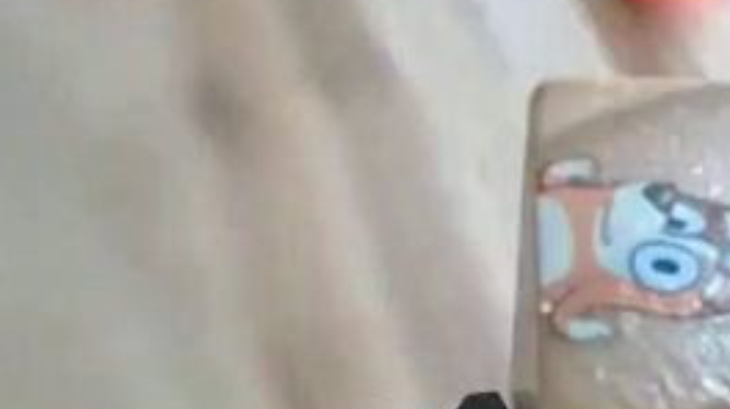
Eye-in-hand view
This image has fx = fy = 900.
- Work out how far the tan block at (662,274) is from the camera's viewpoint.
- 71 mm
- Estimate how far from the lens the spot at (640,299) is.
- 70 mm
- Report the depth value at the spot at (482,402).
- 104 mm
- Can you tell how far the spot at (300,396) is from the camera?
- 295 mm
